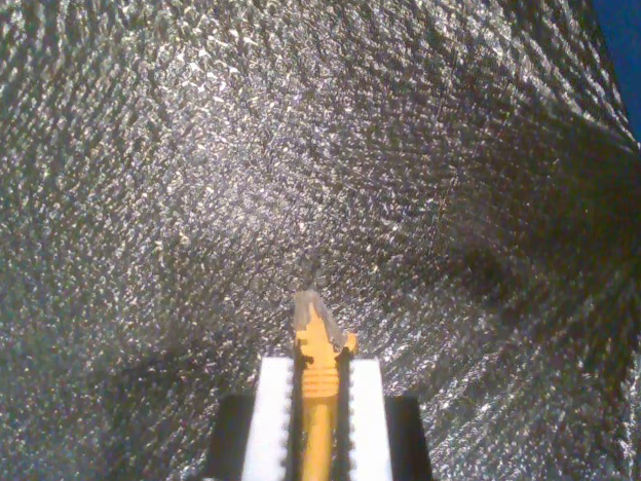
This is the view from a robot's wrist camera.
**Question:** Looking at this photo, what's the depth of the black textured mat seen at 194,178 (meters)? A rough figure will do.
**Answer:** 0.32m.

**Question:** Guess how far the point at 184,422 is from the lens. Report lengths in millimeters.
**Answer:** 304mm.

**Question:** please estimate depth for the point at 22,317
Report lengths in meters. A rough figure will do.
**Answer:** 0.31m.

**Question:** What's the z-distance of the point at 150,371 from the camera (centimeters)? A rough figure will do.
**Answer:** 31cm.

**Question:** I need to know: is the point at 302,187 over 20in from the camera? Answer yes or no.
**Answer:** No.

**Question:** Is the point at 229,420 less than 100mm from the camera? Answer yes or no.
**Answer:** No.

